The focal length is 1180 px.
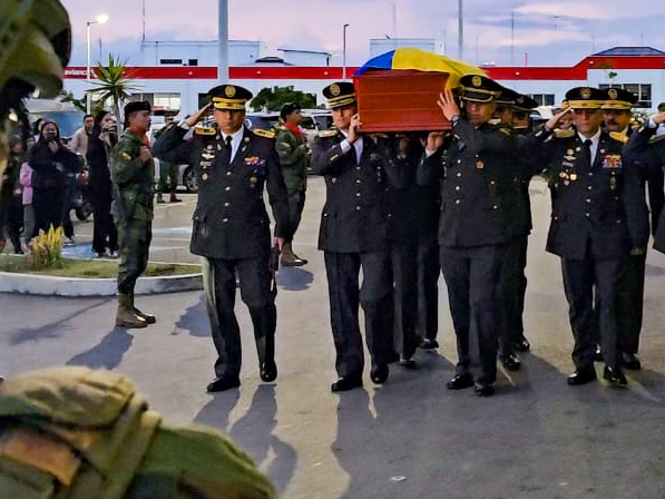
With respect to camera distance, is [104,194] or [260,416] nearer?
[260,416]

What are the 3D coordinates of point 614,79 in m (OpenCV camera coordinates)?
(10.04, -6.09, 42.74)

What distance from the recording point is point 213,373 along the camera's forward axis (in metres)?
7.89

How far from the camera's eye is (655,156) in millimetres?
8122

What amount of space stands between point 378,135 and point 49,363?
9.14ft

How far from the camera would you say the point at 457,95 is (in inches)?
317

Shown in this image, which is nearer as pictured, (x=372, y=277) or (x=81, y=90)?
(x=372, y=277)

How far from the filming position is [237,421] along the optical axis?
21.9ft

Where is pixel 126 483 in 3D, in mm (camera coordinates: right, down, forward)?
(-181, 206, 1036)

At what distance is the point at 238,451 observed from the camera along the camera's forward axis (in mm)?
1148

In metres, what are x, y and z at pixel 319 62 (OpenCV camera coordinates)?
(-0.75, -10.37, 65.30)

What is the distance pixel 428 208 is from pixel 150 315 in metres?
2.78

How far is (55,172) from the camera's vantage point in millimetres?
13974

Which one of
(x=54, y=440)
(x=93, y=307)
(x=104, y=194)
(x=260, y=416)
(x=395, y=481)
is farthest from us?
(x=104, y=194)

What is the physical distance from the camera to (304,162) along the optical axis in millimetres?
11678

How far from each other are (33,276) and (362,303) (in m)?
4.62

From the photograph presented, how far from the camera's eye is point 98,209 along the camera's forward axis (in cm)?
1428

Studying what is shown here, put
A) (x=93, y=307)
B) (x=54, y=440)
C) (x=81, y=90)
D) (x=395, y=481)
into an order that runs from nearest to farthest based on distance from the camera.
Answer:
(x=54, y=440) < (x=395, y=481) < (x=93, y=307) < (x=81, y=90)

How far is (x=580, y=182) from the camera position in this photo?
8.12m

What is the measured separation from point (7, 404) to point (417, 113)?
7231 millimetres

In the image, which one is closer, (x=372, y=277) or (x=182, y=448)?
(x=182, y=448)

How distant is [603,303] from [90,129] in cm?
878

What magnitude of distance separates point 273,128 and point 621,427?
3315mm
